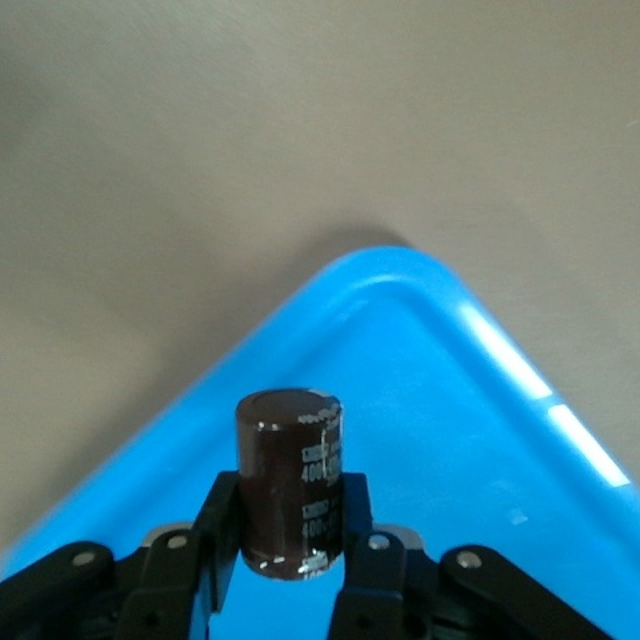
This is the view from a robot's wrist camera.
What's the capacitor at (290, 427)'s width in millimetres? About 28 mm, judging by the image.
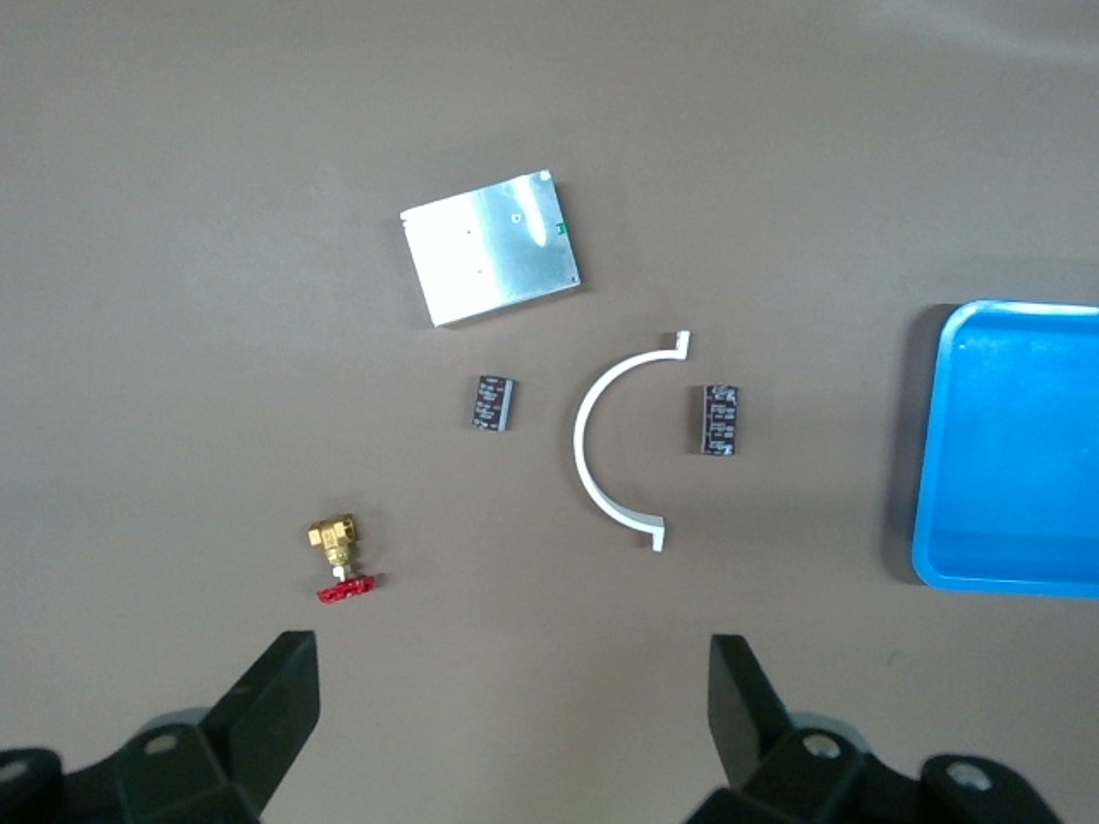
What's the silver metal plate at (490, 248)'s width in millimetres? About 130 mm, judging by the image.
